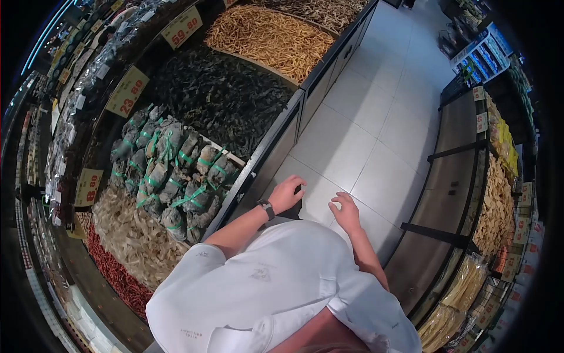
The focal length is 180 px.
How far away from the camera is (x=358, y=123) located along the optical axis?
153.9 cm

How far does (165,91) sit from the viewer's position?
58.2 centimetres

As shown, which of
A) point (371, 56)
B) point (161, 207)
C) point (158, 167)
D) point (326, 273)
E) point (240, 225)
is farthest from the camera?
point (371, 56)

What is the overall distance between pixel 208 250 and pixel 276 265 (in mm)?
167

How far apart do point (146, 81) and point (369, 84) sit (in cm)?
198.6

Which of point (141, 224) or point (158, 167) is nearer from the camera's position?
point (158, 167)

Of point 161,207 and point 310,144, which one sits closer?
point 161,207

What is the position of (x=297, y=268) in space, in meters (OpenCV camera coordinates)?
(0.035, 0.133, 0.251)

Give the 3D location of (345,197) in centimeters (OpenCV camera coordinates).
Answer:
(23.7, 5.7, 57.5)

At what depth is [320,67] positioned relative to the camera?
2.291 ft

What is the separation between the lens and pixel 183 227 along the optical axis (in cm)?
61.4

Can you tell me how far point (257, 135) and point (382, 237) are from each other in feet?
4.795

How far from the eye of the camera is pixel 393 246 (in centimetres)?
136.3

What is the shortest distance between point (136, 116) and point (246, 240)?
0.708 meters

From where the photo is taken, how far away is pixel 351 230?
0.511m

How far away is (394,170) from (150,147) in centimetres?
190.3

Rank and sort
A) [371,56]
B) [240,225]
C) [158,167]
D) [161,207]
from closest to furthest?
[240,225] → [158,167] → [161,207] → [371,56]

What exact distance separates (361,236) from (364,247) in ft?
0.131

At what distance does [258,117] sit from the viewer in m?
0.673

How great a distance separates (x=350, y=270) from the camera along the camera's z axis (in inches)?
11.07

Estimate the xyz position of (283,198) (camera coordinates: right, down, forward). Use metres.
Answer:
(0.026, 0.051, 0.522)

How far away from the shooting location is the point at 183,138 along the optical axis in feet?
1.850

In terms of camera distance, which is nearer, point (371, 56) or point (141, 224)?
point (141, 224)
